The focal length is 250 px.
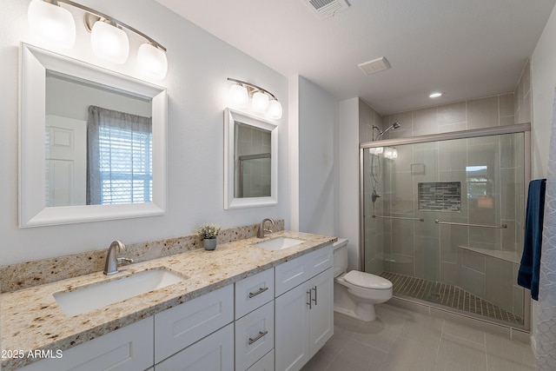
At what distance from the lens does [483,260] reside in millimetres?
2531

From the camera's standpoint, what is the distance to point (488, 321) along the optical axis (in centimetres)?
223

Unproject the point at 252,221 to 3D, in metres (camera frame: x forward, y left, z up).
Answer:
(2.03, 0.21, -0.30)

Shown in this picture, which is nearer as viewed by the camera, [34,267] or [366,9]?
[34,267]

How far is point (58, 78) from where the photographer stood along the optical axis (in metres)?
1.10

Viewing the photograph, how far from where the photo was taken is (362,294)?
7.58ft

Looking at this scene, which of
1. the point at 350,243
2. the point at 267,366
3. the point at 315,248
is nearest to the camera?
the point at 267,366

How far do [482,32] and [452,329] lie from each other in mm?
2431

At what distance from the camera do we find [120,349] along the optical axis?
2.60ft

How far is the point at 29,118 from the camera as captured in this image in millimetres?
1014

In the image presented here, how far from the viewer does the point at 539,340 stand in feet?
4.03

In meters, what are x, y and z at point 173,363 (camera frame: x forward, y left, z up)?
(0.92, 0.39, -0.66)

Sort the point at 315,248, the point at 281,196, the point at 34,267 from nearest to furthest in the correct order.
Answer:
the point at 34,267
the point at 315,248
the point at 281,196

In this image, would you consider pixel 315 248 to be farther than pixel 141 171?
Yes

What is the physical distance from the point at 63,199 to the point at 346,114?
2.81 metres

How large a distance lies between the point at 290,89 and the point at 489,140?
76.7 inches

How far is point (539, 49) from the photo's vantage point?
181 cm

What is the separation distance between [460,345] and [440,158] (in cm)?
176

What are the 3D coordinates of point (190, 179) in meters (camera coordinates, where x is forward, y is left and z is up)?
(1.60, 0.56, 0.04)

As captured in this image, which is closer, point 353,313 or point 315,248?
point 315,248

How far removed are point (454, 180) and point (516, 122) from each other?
0.88 meters

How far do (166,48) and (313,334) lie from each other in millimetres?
2093
